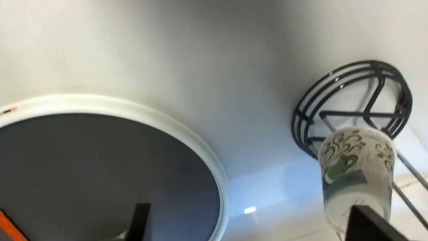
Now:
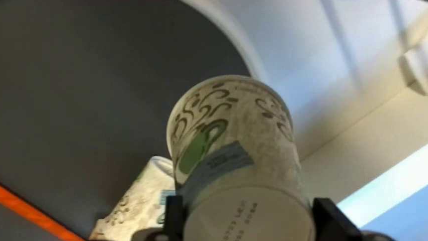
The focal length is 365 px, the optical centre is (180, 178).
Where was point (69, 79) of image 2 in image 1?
[89, 169]
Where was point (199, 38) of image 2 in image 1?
[189, 170]
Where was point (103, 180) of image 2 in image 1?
[85, 234]
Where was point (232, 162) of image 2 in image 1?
moved
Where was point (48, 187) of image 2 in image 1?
[43, 228]
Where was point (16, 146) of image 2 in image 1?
[32, 197]
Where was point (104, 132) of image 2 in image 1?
[100, 206]
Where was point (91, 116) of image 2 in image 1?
[94, 193]
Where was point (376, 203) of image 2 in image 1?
out of view
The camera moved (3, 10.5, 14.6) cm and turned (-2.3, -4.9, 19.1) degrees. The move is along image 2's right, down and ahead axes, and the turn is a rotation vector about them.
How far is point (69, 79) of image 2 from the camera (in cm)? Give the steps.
Match in image 1: (89, 169)
Lens distortion: small
With the camera's turn undone = (89, 169) rotated by (2.3, 4.9, -19.1) degrees = (121, 180)
Parallax in y = 180 − 79 = 101 px
Pixels from centre = 180 − 178 = 2 px
Depth = (focal length × move down − pixels from centre × move ahead) ÷ parallax = (365 × 10.5 − 2 × 14.6) ÷ 101 = (3832.5 − 29.2) ÷ 101 = 3803.3 ÷ 101 = 37.7 cm
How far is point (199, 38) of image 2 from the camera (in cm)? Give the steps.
Match in image 1: (189, 170)
Lens distortion: small
With the camera's turn undone = (189, 170) rotated by (2.3, 4.9, -19.1) degrees = (214, 148)
Parallax in y = 148 − 38 = 110 px
Pixels from centre = 148 − 178 = -30 px
Depth = (focal length × move down − pixels from centre × move ahead) ÷ parallax = (365 × 10.5 − (-30) × 14.6) ÷ 110 = (3832.5 − (-438)) ÷ 110 = 4270.5 ÷ 110 = 38.8 cm
